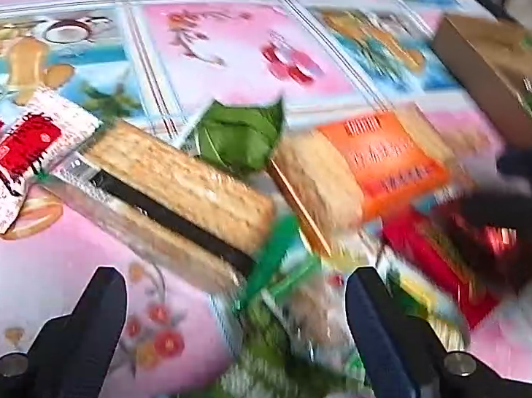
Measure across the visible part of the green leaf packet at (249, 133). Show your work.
Real span ≈ 4.0 cm
Opposite edges: (202, 110), (275, 146)
Span in the image = √((275 − 202)² + (146 − 110)²) = 81 px
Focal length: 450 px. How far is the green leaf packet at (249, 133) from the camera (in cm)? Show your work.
Distance from the camera = focal length × real span / span in the image = 450 × 4.0 / 81 = 22.2 cm
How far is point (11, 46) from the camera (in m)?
0.267
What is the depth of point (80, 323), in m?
0.088
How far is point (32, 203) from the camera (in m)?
0.190
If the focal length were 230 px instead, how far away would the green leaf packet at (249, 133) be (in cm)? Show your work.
Distance from the camera = focal length × real span / span in the image = 230 × 4.0 / 81 = 11.4 cm
